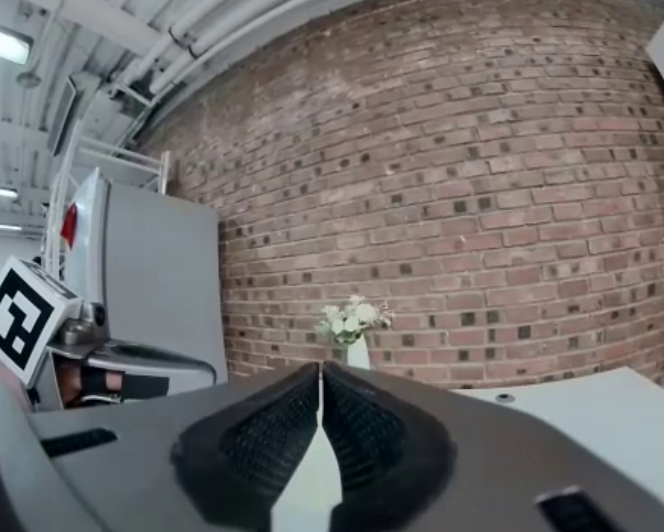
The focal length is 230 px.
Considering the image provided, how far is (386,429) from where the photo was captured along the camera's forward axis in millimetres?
69

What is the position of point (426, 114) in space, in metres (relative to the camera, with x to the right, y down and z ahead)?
(0.341, -0.532, 0.688)

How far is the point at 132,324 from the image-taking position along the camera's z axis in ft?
1.94

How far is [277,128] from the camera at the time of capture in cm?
93.3

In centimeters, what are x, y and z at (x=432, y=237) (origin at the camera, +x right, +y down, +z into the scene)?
(32.1, -8.7, 70.0)

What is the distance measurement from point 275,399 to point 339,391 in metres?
0.03

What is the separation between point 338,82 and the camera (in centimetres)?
81.6

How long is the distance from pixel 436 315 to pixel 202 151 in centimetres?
144.6

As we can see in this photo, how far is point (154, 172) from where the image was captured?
1.14 metres

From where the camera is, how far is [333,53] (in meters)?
0.82

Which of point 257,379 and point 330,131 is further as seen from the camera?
point 330,131

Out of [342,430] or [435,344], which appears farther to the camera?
[435,344]

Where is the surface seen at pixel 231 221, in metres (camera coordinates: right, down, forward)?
(-0.482, -0.212, 1.032)

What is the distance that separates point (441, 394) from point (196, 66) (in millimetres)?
1782

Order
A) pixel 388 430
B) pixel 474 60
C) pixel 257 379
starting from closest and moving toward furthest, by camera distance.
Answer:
pixel 388 430 → pixel 257 379 → pixel 474 60

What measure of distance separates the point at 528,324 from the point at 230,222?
4.096 feet

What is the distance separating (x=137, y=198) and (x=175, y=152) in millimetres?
945

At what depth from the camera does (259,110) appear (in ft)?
3.22

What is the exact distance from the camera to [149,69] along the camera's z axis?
0.92 m

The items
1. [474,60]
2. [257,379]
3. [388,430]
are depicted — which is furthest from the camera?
[474,60]

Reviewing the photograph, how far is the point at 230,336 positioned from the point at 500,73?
159.0 cm

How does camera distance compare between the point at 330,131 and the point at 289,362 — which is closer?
the point at 330,131

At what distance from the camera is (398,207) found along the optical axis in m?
0.74
